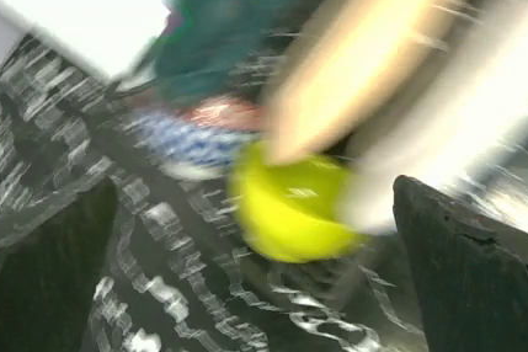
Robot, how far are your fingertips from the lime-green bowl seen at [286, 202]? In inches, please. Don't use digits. Seven inches
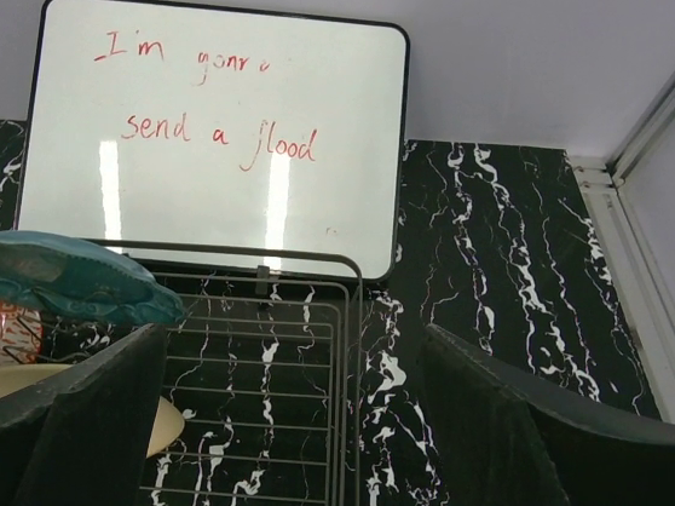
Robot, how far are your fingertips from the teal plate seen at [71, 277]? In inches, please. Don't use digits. Thirteen inches
